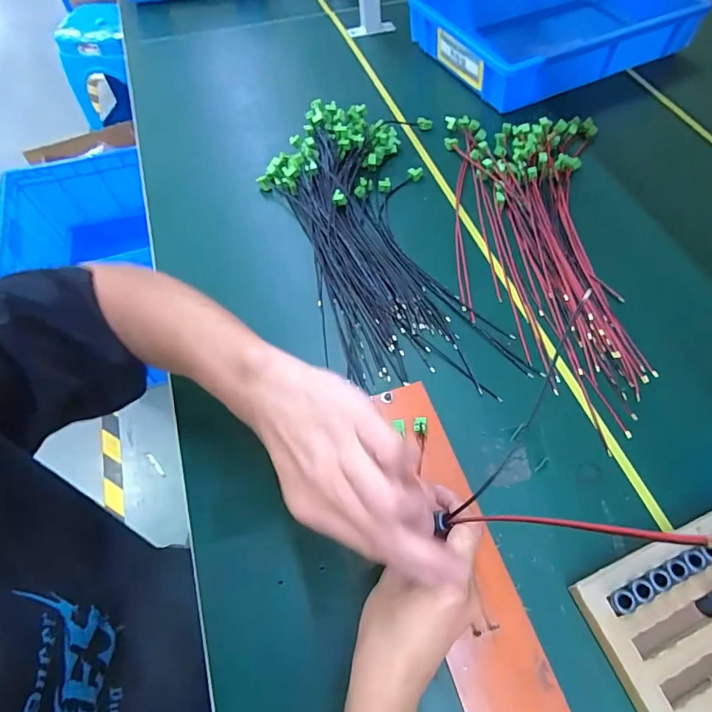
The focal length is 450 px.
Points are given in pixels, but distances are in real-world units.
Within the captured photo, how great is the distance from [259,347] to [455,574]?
19.7 centimetres

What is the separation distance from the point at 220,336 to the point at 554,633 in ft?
1.141

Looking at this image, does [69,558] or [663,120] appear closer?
[69,558]

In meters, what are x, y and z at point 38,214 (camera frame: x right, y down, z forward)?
(-0.721, -0.318, 1.160)

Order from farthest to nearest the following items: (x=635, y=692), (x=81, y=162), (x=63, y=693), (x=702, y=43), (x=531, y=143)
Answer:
(x=81, y=162) → (x=702, y=43) → (x=531, y=143) → (x=635, y=692) → (x=63, y=693)

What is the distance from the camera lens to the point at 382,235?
0.583 meters

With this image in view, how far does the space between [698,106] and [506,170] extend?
50.7 cm

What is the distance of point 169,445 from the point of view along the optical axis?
124.3 centimetres

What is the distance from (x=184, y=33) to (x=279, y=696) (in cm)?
103.8

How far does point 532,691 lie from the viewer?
29.5 cm

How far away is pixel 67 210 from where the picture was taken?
3.871 feet

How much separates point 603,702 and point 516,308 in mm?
376

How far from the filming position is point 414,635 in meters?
0.266

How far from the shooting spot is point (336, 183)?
0.611m

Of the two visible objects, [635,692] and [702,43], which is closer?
[635,692]

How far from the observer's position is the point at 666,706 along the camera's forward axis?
269 millimetres

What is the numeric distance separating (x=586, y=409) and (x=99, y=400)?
1.484 ft

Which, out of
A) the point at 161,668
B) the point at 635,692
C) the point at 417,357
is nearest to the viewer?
the point at 635,692

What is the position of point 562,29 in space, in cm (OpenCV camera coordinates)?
(42.4, -65.1, 90.4)

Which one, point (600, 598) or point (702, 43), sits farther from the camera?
point (702, 43)

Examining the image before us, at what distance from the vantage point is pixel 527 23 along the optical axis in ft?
2.928

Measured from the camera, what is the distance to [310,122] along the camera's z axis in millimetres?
670

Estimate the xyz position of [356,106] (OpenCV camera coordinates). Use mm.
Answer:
(8, -357, 678)
